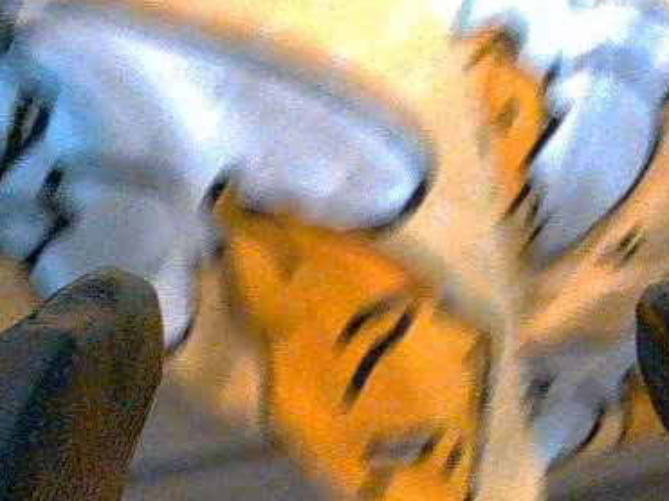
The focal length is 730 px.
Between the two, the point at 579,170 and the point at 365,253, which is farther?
the point at 579,170

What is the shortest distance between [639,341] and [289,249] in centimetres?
20.9

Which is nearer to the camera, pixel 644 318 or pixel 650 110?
pixel 644 318

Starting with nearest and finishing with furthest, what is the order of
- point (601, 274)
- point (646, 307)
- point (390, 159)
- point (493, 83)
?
1. point (646, 307)
2. point (390, 159)
3. point (493, 83)
4. point (601, 274)

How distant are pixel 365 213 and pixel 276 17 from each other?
87 millimetres

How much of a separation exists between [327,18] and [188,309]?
143 mm

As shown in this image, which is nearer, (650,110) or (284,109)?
(284,109)

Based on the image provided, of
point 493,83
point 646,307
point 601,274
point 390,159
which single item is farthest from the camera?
point 601,274

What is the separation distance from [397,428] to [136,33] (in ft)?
0.61

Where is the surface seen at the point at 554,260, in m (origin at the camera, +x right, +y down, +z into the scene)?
(0.119, 0.005, 0.392)

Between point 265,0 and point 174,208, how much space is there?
0.09m

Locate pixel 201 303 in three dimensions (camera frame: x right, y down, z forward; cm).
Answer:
(-6.2, 2.4, 33.5)

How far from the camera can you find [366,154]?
285 millimetres

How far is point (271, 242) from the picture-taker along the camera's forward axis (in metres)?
0.31

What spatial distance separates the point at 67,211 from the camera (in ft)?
0.96

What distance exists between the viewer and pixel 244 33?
0.944ft

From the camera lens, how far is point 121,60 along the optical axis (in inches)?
10.95

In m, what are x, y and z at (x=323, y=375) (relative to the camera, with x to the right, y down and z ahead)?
(-0.005, 0.054, 0.313)

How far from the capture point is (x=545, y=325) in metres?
0.42

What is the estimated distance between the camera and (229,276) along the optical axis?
326 millimetres

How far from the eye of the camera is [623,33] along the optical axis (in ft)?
1.13

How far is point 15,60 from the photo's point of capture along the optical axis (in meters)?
0.27

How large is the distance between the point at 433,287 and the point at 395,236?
0.081ft
